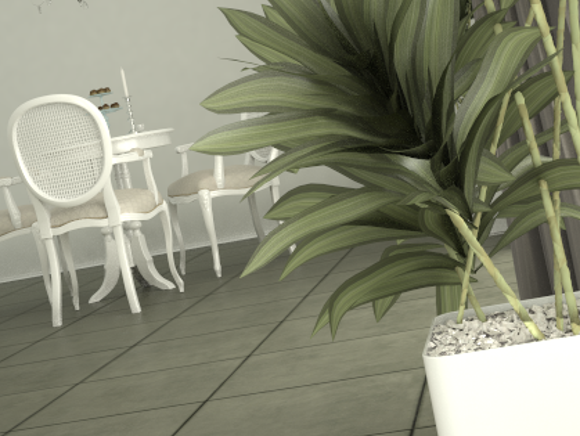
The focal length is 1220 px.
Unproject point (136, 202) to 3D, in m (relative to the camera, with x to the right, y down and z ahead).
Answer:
(-0.73, -0.07, 5.81)

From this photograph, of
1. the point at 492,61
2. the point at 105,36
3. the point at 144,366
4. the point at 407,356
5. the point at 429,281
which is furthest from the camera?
the point at 105,36

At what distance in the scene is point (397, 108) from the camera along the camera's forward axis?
59.4 inches

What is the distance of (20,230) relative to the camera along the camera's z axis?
645cm

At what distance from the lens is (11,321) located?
20.8 feet

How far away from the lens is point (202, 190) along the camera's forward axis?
256 inches

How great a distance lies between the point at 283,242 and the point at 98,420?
1.98 metres

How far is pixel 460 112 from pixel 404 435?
118 centimetres

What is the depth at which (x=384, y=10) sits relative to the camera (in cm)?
149

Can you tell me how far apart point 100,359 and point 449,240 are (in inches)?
114

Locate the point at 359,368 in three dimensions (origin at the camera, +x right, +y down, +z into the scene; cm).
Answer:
(19, 41, 342)

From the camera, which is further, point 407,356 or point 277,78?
point 407,356

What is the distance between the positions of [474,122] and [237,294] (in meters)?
4.21

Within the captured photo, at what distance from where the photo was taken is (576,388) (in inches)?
61.5

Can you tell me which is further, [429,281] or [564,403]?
[429,281]

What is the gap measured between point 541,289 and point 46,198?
3.44 m

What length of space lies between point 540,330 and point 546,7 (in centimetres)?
101

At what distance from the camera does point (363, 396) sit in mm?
3068

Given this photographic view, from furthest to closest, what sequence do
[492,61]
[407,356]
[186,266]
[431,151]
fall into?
[186,266] → [407,356] → [492,61] → [431,151]

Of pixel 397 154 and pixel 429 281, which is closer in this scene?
pixel 397 154

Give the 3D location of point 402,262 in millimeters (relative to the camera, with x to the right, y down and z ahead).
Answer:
(163, 64, 1791)

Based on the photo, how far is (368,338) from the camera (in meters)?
3.86

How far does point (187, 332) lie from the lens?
15.5ft
